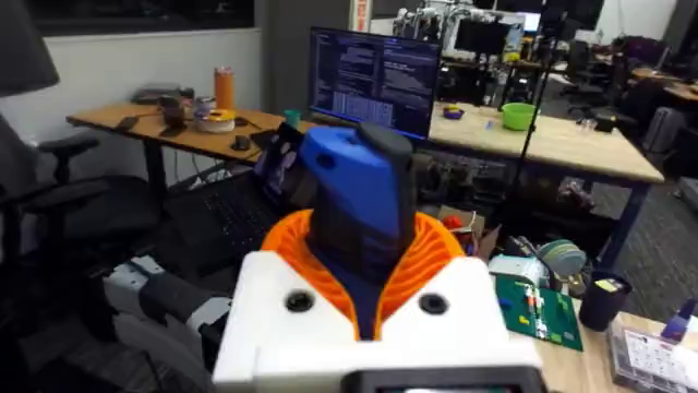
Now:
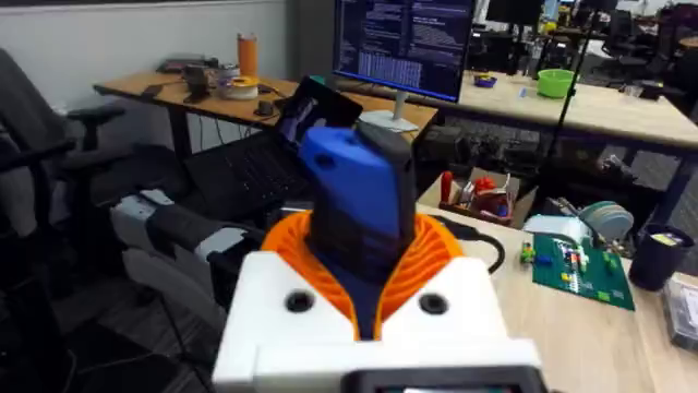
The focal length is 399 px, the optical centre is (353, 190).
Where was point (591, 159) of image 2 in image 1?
[553, 186]
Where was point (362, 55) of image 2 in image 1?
[337, 94]
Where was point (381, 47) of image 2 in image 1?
[354, 87]
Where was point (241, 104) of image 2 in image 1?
[218, 137]
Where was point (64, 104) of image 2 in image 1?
[34, 134]
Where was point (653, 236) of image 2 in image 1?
[597, 282]
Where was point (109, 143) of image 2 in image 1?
[81, 173]
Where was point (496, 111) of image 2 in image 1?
[464, 144]
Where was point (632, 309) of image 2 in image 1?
[580, 350]
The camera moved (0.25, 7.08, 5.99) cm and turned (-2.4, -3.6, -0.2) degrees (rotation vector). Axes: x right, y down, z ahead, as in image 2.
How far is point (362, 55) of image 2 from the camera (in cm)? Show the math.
Match in image 1: (337, 94)
Lens distortion: small
Without the rotation = (337, 94) rotated by (2.4, 3.6, 0.2) degrees = (362, 76)
Parallax in y = 76 - 55 = 21 px
Pixels from centre = 76 - 190 = -114 px
Depth = (focal length * move down - pixels from centre * move ahead) / parallax = (399 * 7.08 - (-114) * 5.99) / 21 = (2824.92 - (-682.86)) / 21 = 3507.78 / 21 = 167.0 cm
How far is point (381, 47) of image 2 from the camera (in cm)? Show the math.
Match in image 1: (354, 87)
Lens distortion: small
Without the rotation = (354, 87) rotated by (2.4, 3.6, 0.2) degrees = (380, 69)
Parallax in y = 69 - 47 = 22 px
Pixels from centre = 69 - 190 = -121 px
Depth = (focal length * move down - pixels from centre * move ahead) / parallax = (399 * 7.08 - (-121) * 5.99) / 22 = (2824.92 - (-724.79)) / 22 = 3549.71 / 22 = 161.4 cm
